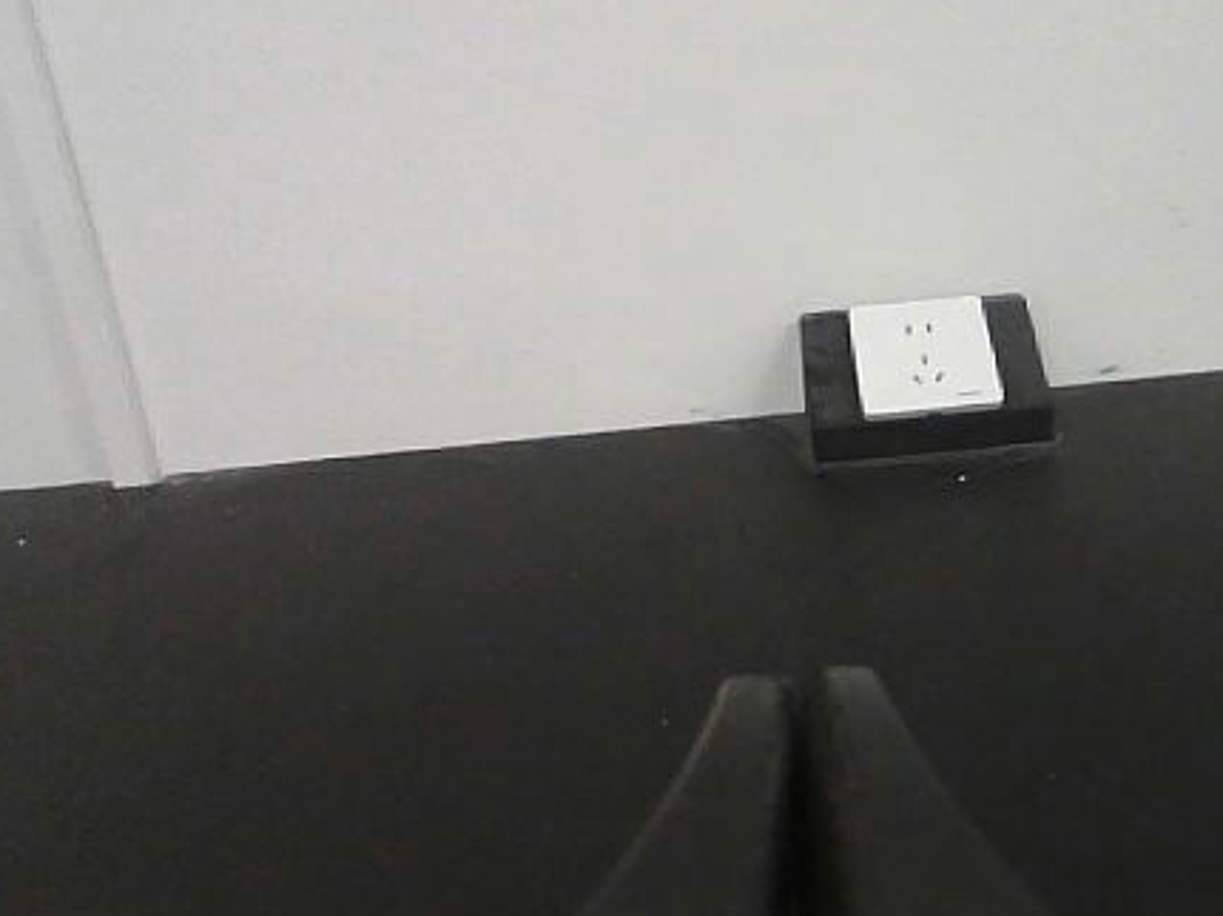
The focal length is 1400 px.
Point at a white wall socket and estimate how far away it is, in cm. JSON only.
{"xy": [925, 357], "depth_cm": 85.6}
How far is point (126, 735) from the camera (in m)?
0.628
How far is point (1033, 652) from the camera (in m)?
0.628
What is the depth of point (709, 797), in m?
0.093
